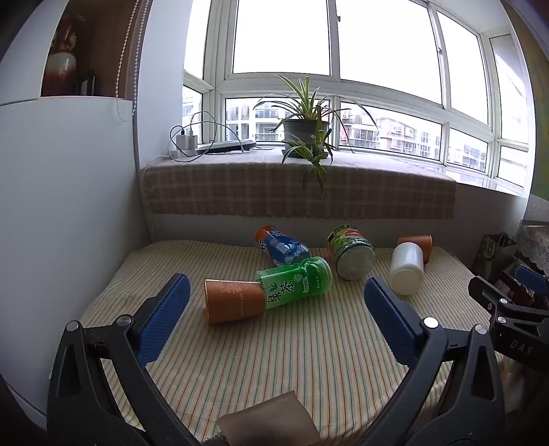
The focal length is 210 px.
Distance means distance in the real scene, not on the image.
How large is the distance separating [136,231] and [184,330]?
0.383 m

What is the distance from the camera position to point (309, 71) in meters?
1.033

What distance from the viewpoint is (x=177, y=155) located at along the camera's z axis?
633 mm

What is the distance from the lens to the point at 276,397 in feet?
0.594

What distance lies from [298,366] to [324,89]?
1287mm

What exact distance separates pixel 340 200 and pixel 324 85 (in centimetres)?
91.6

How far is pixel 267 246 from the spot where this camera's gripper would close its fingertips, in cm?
30.5

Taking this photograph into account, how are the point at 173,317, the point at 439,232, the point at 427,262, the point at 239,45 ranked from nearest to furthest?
the point at 173,317 → the point at 427,262 → the point at 439,232 → the point at 239,45

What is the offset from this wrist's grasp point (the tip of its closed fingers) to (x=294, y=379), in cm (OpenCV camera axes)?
(2.5, 16.5, 7.6)

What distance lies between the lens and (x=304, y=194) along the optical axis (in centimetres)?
51.3

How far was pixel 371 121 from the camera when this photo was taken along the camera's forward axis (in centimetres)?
116.0

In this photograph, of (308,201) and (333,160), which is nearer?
(308,201)

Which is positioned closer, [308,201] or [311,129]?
[308,201]

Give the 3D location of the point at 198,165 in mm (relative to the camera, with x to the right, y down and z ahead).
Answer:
(-191, -133, 498)

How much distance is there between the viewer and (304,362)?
231 mm

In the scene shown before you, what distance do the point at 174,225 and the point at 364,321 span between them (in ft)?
1.729

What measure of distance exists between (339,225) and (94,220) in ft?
1.993

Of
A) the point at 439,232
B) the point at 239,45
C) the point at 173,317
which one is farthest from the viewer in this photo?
the point at 239,45

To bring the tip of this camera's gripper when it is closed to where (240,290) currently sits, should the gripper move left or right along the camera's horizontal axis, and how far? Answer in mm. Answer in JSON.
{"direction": "left", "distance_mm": 48}

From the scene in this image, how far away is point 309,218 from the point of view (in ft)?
1.763

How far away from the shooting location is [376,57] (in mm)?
973

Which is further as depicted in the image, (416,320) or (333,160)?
(333,160)

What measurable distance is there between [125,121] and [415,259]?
29.29 inches

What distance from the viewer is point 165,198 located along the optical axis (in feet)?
1.728

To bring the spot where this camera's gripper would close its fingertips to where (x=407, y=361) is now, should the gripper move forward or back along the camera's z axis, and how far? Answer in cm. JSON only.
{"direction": "back", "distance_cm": 7.5}

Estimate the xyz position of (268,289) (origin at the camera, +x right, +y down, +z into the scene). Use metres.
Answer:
(-0.009, 0.105, 0.302)

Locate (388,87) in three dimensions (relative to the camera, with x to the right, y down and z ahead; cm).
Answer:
(75.7, -86.7, 105.8)
